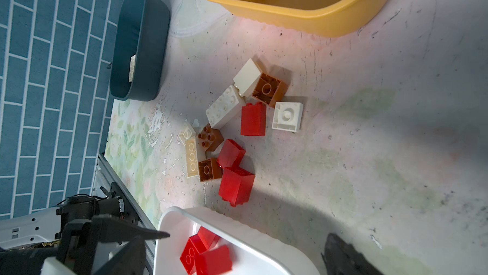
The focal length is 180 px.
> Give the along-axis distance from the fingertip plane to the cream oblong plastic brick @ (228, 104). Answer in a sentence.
Depth-wise, along the approach, the cream oblong plastic brick @ (228, 104) lies in front of the fingers by 20.9 centimeters.
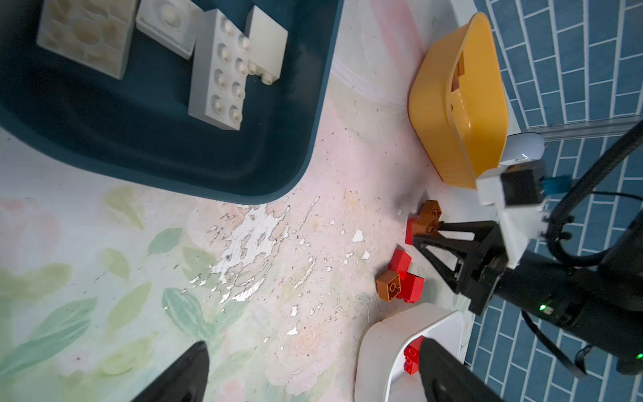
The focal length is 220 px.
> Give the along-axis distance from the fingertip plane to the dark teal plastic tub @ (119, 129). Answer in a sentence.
Depth-wise, along the approach, the dark teal plastic tub @ (119, 129) lies in front of the fingers by 9.6 centimeters.
